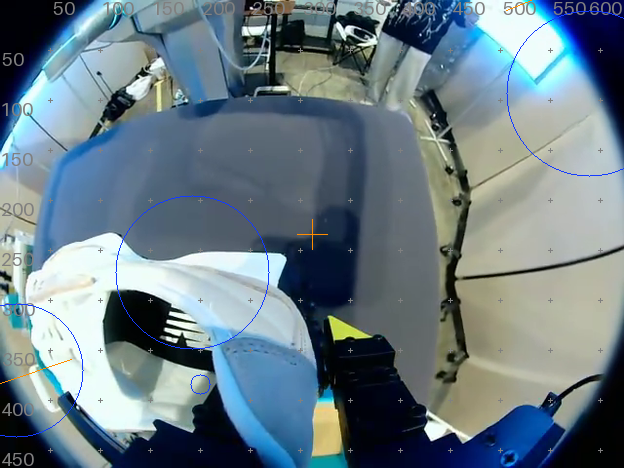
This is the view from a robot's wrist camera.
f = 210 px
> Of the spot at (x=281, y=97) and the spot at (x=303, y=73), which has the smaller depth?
The spot at (x=281, y=97)
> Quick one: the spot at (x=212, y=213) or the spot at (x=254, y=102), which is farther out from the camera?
The spot at (x=254, y=102)
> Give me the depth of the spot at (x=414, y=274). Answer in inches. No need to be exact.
16 inches
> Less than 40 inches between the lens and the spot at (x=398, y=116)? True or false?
True
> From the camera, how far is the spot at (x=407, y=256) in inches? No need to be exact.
16 inches
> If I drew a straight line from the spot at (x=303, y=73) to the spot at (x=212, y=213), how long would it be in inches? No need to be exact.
74 inches
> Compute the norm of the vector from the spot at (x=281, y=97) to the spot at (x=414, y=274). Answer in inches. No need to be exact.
22 inches
